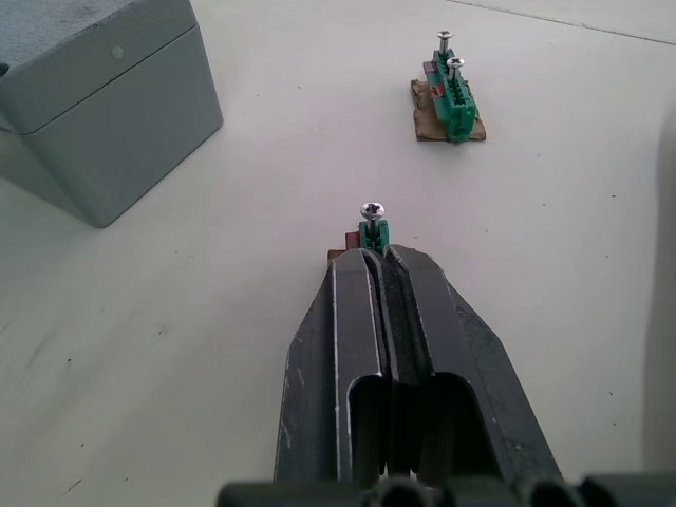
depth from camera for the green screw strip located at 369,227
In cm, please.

12 cm.

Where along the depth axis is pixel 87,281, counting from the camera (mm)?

131 mm.

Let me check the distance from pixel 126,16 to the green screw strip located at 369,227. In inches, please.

4 in.

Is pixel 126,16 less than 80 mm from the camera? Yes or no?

No.

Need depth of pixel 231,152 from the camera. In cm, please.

17 cm.

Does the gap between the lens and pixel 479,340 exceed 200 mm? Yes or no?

No.

